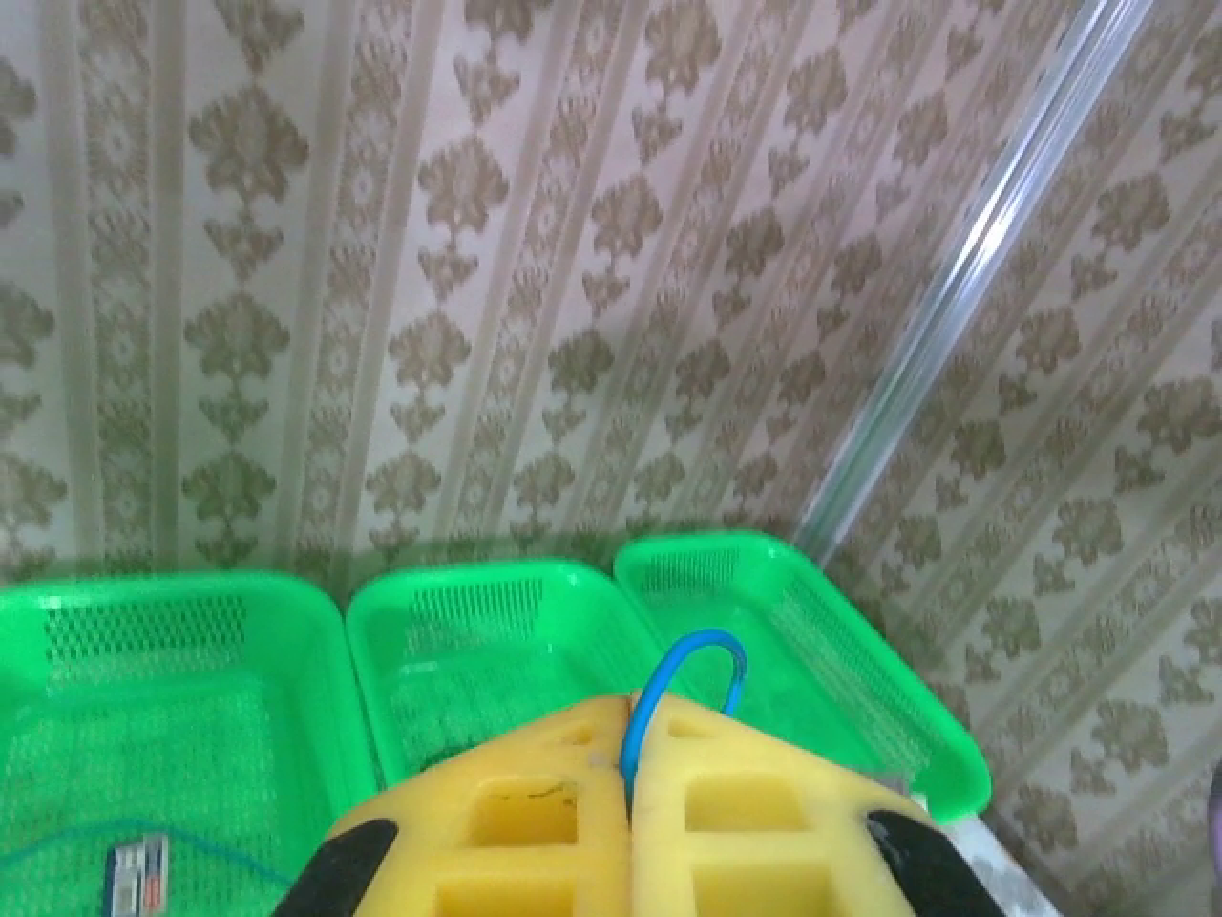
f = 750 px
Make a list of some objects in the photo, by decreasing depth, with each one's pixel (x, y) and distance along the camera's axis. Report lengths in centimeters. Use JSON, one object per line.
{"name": "green plastic basket", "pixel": [821, 681], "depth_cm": 83.8}
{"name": "green plastic basket", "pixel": [449, 660], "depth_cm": 71.1}
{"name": "green plastic basket", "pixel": [222, 711], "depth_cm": 59.9}

